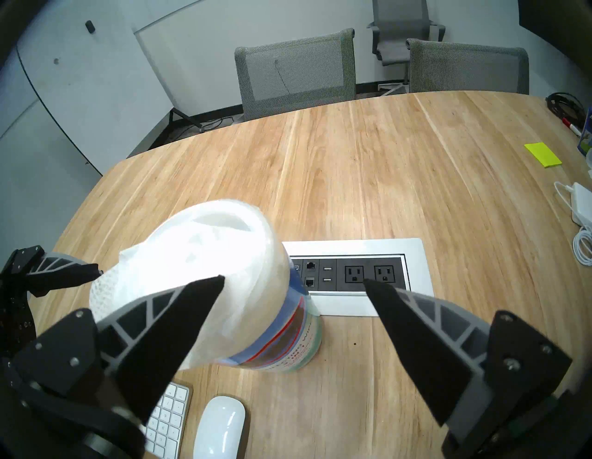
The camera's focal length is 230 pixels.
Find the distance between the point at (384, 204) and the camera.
0.392 metres

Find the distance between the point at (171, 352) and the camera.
0.072 metres

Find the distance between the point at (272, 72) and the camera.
0.778 metres

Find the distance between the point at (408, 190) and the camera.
0.400 metres

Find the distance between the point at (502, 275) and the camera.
0.269 metres

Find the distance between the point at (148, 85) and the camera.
1.997 metres

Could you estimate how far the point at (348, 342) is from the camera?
0.274 metres

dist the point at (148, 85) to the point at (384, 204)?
2.657 metres

